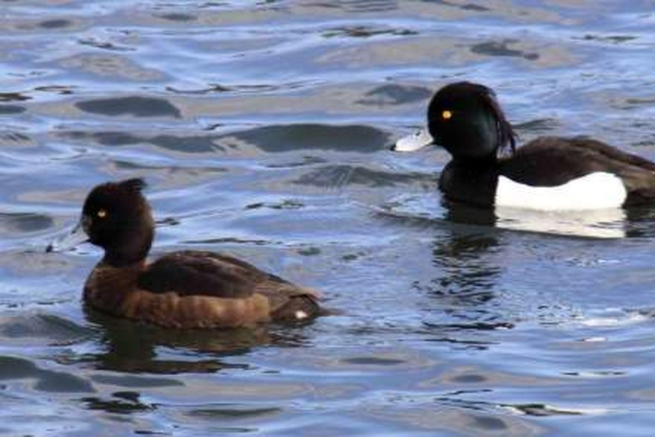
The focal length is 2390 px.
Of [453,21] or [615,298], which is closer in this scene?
[615,298]

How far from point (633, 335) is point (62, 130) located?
21.3 ft

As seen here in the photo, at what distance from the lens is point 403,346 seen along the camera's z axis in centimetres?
1221

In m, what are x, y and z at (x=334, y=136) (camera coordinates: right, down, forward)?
(0.05, -0.60, 17.58)

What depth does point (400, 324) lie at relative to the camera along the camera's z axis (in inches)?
496

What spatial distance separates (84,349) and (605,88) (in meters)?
7.12

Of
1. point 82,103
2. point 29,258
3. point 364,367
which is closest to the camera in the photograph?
point 364,367

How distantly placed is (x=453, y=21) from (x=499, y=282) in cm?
757

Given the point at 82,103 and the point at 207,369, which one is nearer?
the point at 207,369

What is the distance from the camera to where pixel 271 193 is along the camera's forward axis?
16.0 metres

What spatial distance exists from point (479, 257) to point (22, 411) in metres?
3.68

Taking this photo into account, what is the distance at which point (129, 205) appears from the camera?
515 inches

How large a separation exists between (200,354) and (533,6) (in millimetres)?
9453

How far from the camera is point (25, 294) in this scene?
44.0 ft

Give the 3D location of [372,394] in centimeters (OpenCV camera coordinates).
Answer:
(22, 85, 1159)

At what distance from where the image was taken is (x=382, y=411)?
37.1ft

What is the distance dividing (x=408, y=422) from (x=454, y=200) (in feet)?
15.8

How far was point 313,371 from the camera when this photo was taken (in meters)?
11.9

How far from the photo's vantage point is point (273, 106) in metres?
18.5

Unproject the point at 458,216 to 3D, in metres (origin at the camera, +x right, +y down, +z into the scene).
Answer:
(0.85, -0.01, 15.50)

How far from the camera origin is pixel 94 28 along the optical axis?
20.4m

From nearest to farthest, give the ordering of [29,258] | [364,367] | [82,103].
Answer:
[364,367], [29,258], [82,103]

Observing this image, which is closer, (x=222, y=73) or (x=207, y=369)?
(x=207, y=369)
